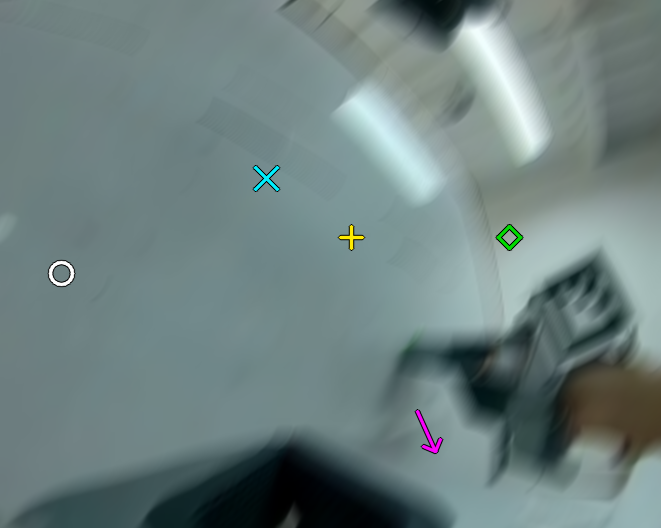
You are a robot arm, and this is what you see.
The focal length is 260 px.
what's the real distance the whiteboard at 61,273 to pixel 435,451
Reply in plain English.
They're about 40.5cm apart.
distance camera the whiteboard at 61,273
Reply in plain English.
It's roughly 7.3cm from the lens.
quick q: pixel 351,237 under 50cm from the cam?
yes
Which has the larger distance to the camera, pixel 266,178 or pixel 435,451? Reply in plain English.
The farther one is pixel 435,451.
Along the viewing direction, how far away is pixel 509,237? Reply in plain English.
That's 193.3cm.
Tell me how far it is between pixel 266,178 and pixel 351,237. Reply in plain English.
9.4cm
